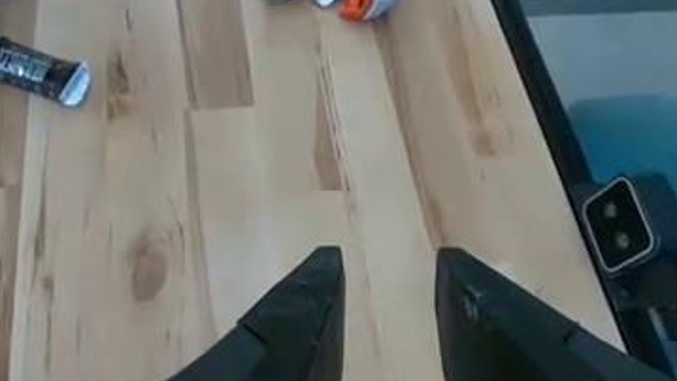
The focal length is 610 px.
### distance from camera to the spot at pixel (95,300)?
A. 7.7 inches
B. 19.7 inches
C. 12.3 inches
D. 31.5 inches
C

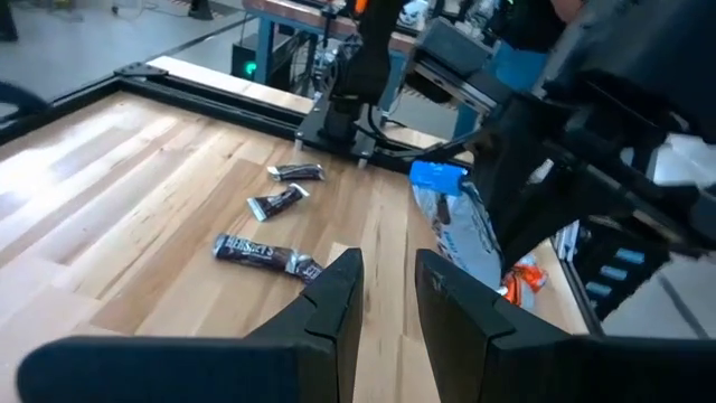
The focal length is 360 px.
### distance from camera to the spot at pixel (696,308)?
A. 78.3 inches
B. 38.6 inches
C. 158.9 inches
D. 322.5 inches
A

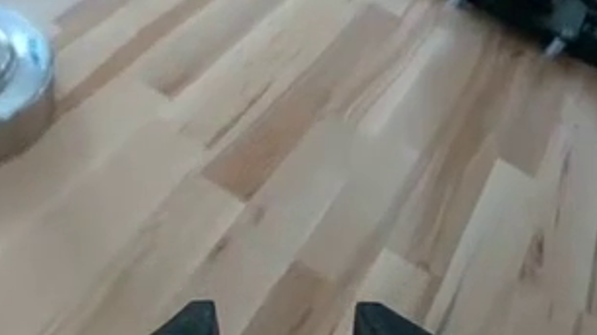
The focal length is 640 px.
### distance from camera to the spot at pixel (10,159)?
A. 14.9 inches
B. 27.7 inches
A

